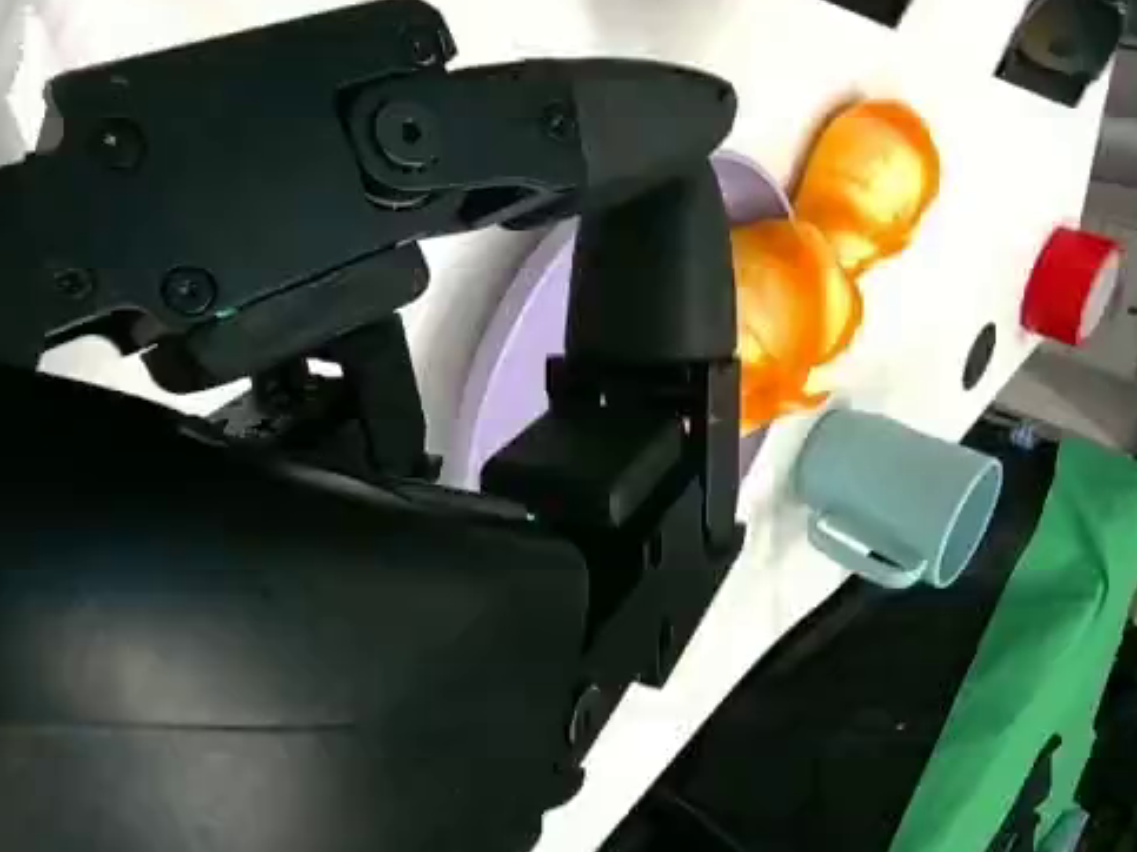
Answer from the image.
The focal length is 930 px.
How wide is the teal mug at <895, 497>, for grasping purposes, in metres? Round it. Looks like 0.11 metres.
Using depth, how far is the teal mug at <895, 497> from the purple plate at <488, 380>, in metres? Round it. It comes to 0.29 metres.
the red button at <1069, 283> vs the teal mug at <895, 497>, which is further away The red button is the farther one.
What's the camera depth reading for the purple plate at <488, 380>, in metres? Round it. 0.28 metres from the camera.
